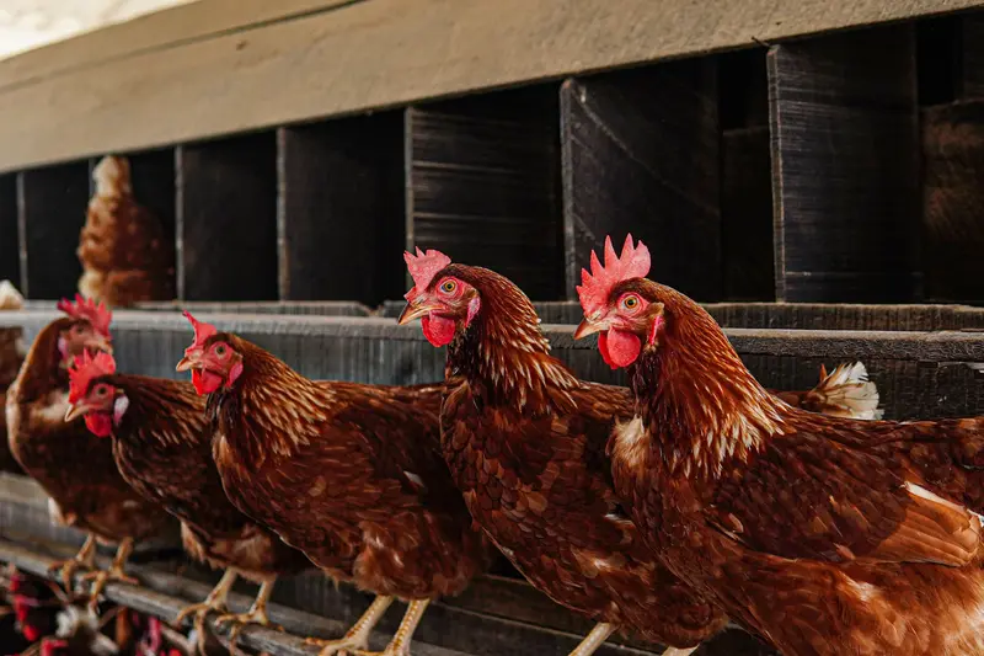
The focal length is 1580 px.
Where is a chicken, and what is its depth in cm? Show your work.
Position in the image: (75, 447)
Endpoints: (58, 304), (110, 580)
Span in the image = √((110 − 58)² + (580 − 304)²) = 281 px
Physical span ≈ 37.1 cm
Depth = focal length × physical span / span in the image = 1580 × 37.1 / 281 = 208.6 cm
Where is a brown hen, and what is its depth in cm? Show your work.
Position in the image: (551, 458)
Endpoints: (411, 255), (680, 650)
Span in the image = √((680 − 411)² + (650 − 255)²) = 478 px
Physical span ≈ 44.2 cm
Depth = focal length × physical span / span in the image = 1580 × 44.2 / 478 = 146.1 cm
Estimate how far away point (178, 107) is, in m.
2.247
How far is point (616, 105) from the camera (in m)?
1.677
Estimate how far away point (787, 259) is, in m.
1.523
